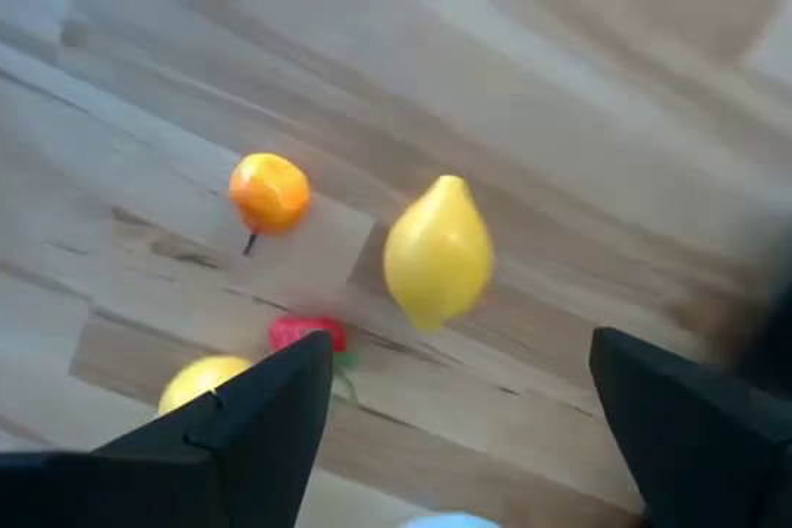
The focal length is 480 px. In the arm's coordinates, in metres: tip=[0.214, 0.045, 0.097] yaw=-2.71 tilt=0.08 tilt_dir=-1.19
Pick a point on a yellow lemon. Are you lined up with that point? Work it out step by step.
Yellow lemon: at (437, 248)
Where the gripper would land: (455, 261)
Gap right in the picture ≈ -0.007 m
Gap up in the picture ≈ 0.004 m
Picture right, in the arm's axes = (cos(yaw), sin(yaw)) = (cos(-2.71), sin(-2.71)) = (-0.908, -0.418)
Picture up, in the arm's axes = (-sin(yaw), cos(yaw)) = (0.418, -0.908)
Move = gap right * picture right + gap up * picture up = -0.007 * (-0.908, -0.418) + 0.004 * (0.418, -0.908) = (0.008, -0.001) m
New position = tip + move = (0.214, 0.045) + (0.008, -0.001) = (0.222, 0.044) m
Distance to move = sqrt(0.008^2 + (-0.001)^2) = 0.008 m
Lined up (within 0.02 m)? 0.008 < 0.02, so yes
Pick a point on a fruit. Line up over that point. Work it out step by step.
Fruit: at (272, 195)
Where the gripper would land: (455, 261)
Gap right in the picture ≈ -0.071 m
Gap up in the picture ≈ 0.023 m
Picture right, in the arm's axes = (cos(yaw), sin(yaw)) = (cos(-2.71), sin(-2.71)) = (-0.908, -0.418)
Picture up, in the arm's axes = (-sin(yaw), cos(yaw)) = (0.418, -0.908)
Move = gap right * picture right + gap up * picture up = -0.071 * (-0.908, -0.418) + 0.023 * (0.418, -0.908) = (0.074, 0.009) m
New position = tip + move = (0.214, 0.045) + (0.074, 0.009) = (0.288, 0.054) m
Distance to move = sqrt(0.074^2 + 0.009^2) = 0.075 m
Lined up already (within 0.02 m)? 0.075 >= 0.02, so no
